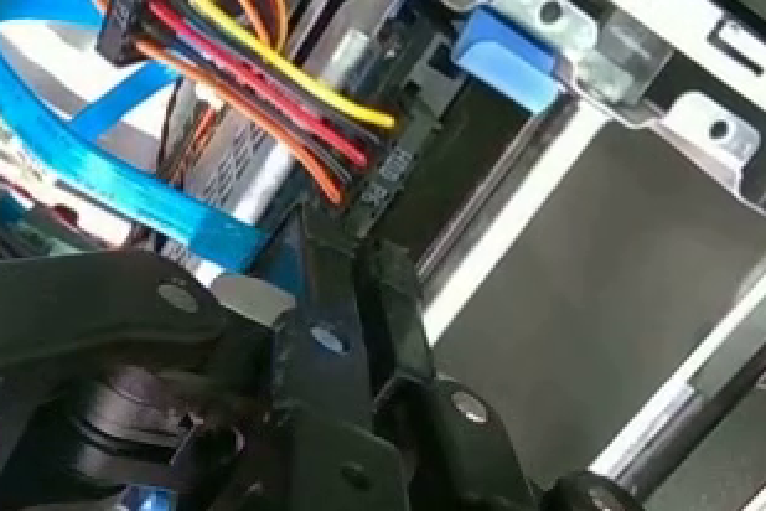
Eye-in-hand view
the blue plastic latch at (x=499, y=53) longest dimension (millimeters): 18
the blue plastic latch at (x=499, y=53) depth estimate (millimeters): 149
